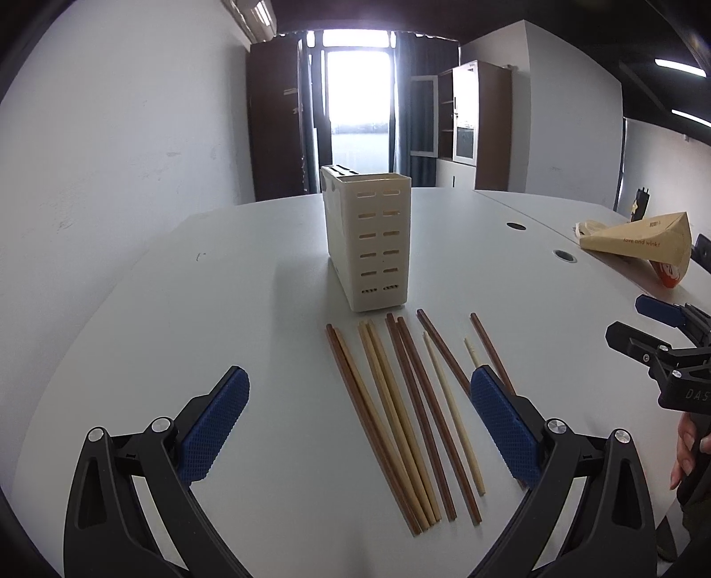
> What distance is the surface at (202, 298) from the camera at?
It's about 32.7 centimeters away.
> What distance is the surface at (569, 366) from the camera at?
It's about 21.1 centimeters away.
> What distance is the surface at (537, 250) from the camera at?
It's about 46.1 centimeters away.
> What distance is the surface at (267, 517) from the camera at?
It's about 12.0 centimeters away.
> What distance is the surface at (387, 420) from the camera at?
It's about 19.2 centimeters away.
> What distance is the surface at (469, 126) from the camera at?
It's about 190.6 centimeters away.
